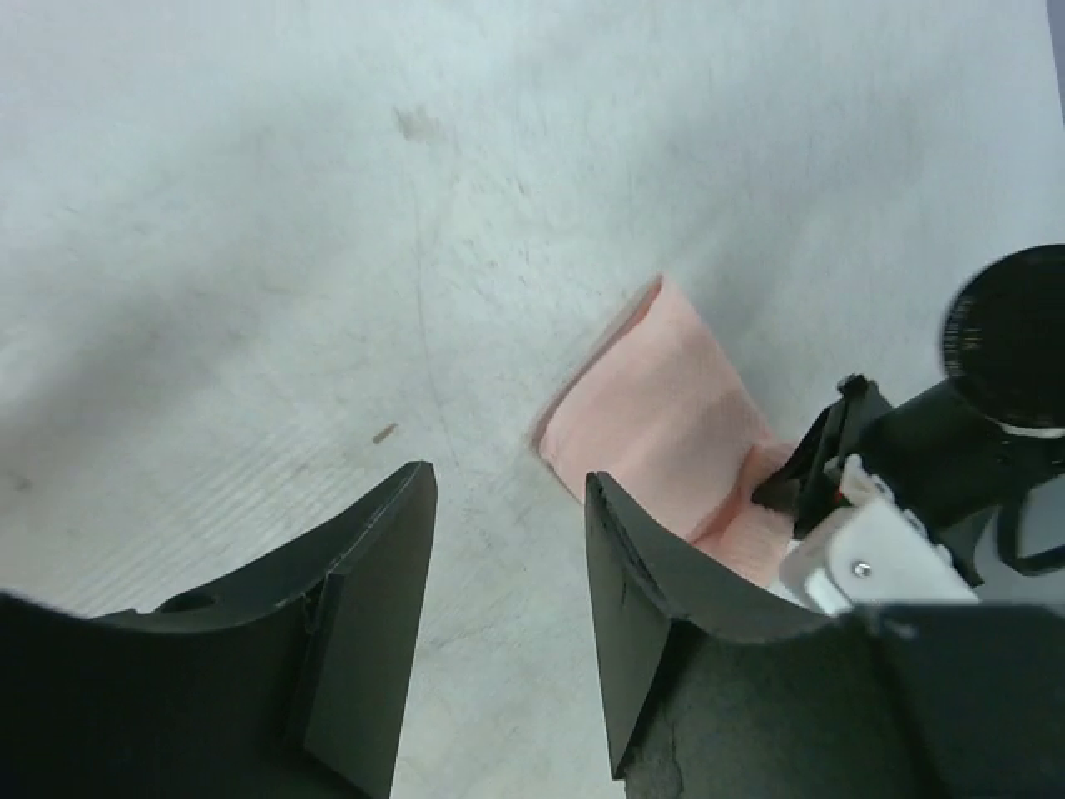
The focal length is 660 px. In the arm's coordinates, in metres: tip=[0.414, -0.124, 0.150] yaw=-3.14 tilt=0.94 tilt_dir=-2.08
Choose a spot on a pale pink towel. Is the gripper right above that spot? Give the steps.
Pale pink towel: pixel (659, 415)
Spot straight below the gripper: (335, 418)
Offset right in the picture ≈ 0.182 m
Offset up in the picture ≈ -0.010 m
Picture right, in the arm's axes = (cos(yaw), sin(yaw)) = (cos(-3.14), sin(-3.14)) = (-1.000, -0.002)
Picture up, in the arm's axes = (-sin(yaw), cos(yaw)) = (0.002, -1.000)
Move = offset right * picture right + offset up * picture up = 0.182 * (-1.000, -0.002) + (-0.010) * (0.002, -1.000) = (-0.182, 0.010) m
Target = tip + move = (0.414, -0.124) + (-0.182, 0.010) = (0.232, -0.114) m
Length of the move = sqrt((-0.182)^2 + 0.010^2) = 0.182 m
Lined up (within 0.02 m)? 0.182 >= 0.02, so no
